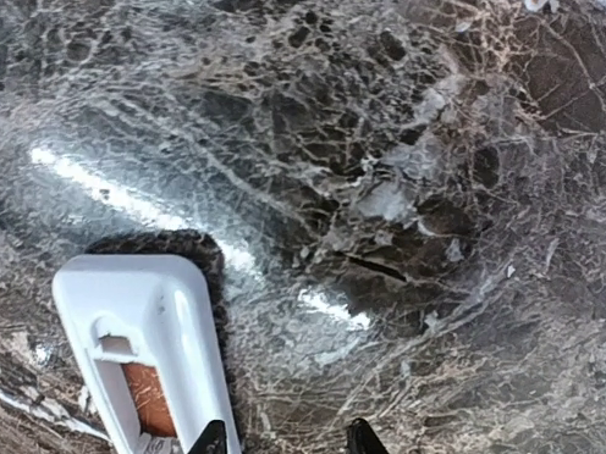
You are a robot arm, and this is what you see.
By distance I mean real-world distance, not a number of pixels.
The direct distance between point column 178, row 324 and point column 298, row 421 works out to 6.2 centimetres.
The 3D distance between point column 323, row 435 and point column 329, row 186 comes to 9.1 centimetres.
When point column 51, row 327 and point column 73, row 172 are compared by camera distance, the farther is point column 51, row 327.
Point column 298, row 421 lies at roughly 13.7 centimetres from the camera.
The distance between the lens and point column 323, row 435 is 13.9 centimetres.
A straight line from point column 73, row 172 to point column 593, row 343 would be 17.9 centimetres long.
